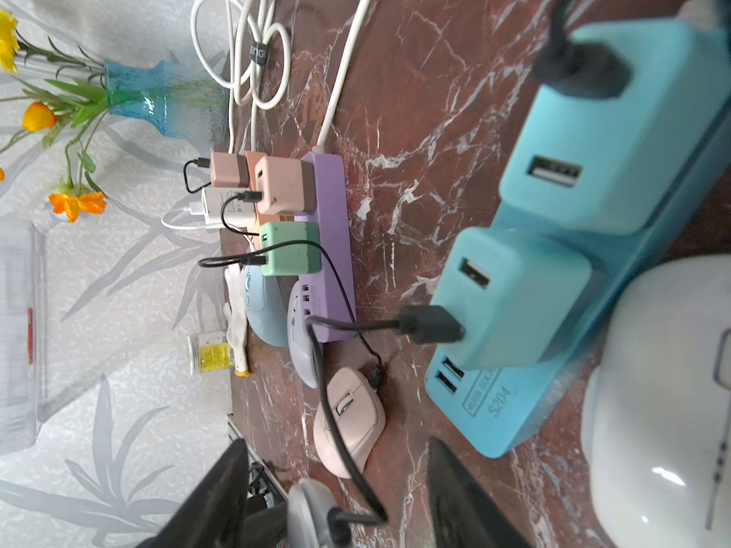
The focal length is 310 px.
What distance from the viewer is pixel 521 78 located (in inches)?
6.35

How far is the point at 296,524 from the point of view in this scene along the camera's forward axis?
0.115 meters

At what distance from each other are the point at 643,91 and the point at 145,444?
860 mm

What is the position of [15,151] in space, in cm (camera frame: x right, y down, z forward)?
(-66.7, -21.8, 52.1)

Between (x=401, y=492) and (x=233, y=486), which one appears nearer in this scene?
(x=233, y=486)

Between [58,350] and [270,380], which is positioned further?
[58,350]

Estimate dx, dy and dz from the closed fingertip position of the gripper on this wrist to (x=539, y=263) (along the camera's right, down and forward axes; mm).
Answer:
(59, -54, 0)

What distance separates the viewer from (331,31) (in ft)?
0.943

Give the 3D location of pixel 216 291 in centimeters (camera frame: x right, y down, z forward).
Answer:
(-36.9, 3.9, 72.7)

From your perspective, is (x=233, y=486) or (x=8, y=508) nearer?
(x=233, y=486)

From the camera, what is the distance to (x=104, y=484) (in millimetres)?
578

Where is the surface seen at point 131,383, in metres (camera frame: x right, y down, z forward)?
(-0.505, 0.220, 0.614)

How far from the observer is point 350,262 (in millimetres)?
280

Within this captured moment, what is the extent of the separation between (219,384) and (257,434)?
9.56 inches

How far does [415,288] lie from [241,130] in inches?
18.31

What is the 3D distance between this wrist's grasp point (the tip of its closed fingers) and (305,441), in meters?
0.328

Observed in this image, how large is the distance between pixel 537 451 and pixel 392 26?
0.875 ft

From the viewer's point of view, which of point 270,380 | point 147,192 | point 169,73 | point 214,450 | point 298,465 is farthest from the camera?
point 214,450

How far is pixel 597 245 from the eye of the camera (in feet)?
0.381

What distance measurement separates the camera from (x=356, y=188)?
27.0 centimetres

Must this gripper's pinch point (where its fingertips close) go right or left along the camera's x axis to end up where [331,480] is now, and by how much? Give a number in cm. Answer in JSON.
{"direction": "left", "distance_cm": 2.9}

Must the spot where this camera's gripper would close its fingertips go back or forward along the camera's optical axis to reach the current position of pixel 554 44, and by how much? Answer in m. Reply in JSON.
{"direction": "back", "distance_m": 0.029}

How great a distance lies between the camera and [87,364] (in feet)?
1.874

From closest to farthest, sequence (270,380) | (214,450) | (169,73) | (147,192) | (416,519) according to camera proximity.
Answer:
1. (416,519)
2. (270,380)
3. (169,73)
4. (147,192)
5. (214,450)

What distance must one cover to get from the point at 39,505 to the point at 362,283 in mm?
771

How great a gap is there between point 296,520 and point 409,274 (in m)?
0.153

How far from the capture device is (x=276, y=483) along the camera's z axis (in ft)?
1.546
